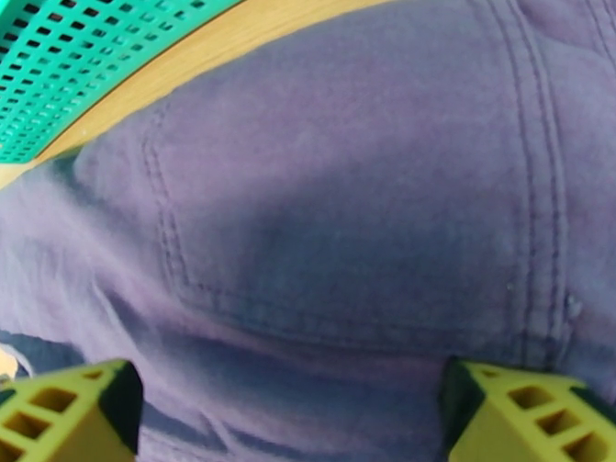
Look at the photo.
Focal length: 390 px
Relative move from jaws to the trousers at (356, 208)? Right: 1.8 centimeters, up: 2.4 centimeters, forward: 5.0 centimeters.
